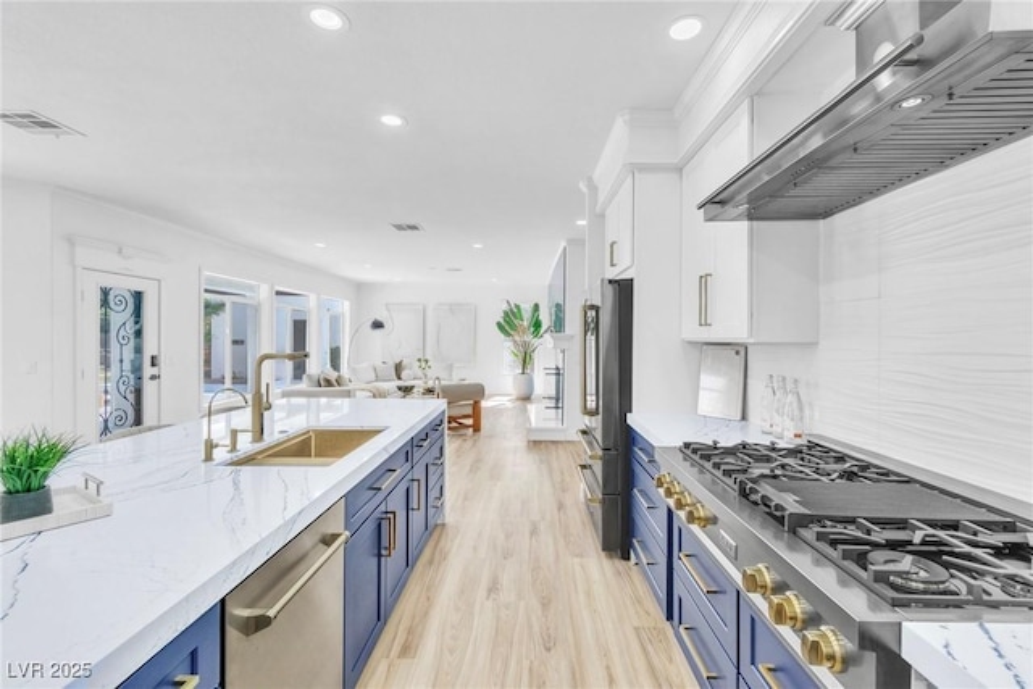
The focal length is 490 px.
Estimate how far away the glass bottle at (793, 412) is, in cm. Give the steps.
Edge pixels: (793, 377), (793, 440)
True size ≈ 26.8 cm
Size in the image = 440 - 377 = 63 px
Distance = focal length × true size / size in the image = 490 × 26.8 / 63 = 208.4 cm
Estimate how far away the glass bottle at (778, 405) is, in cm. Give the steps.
Edge pixels: (779, 374), (779, 436)
True size ≈ 27.4 cm
Size in the image = 436 - 374 = 62 px
Distance = focal length × true size / size in the image = 490 × 27.4 / 62 = 216.5 cm
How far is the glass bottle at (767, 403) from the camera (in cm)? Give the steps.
Edge pixels: (769, 373), (764, 433)
True size ≈ 27.4 cm
Size in the image = √((769 - 764)² + (433 - 373)²) = 60 px
Distance = focal length × true size / size in the image = 490 × 27.4 / 60 = 223.8 cm
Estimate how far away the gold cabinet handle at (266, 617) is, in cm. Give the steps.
Edge pixels: (230, 624), (350, 536)
True size ≈ 31.0 cm
Size in the image = √((350 - 230)² + (624 - 536)²) = 149 px
Distance = focal length × true size / size in the image = 490 × 31.0 / 149 = 101.9 cm
